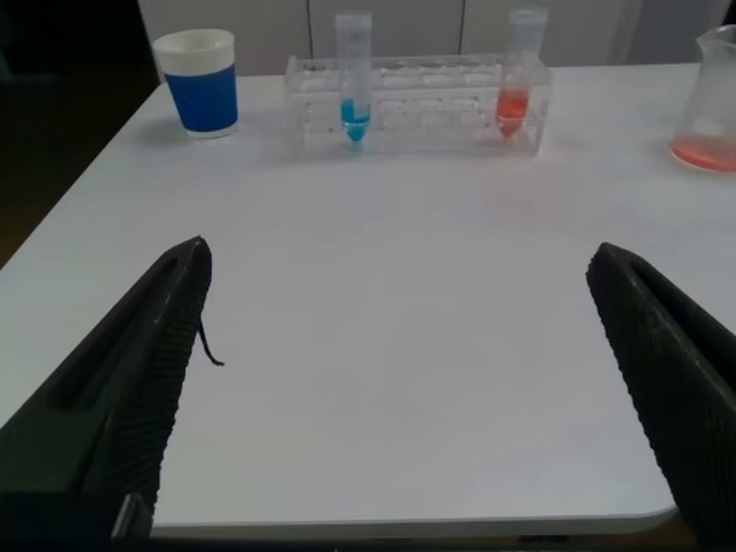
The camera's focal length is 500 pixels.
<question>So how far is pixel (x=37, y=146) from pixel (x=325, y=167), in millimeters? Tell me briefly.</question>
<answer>Pixel (x=37, y=146) and pixel (x=325, y=167) are 2384 mm apart.</answer>
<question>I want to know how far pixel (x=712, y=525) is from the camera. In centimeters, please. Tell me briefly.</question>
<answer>The estimated depth of pixel (x=712, y=525) from the camera is 7 cm.</answer>
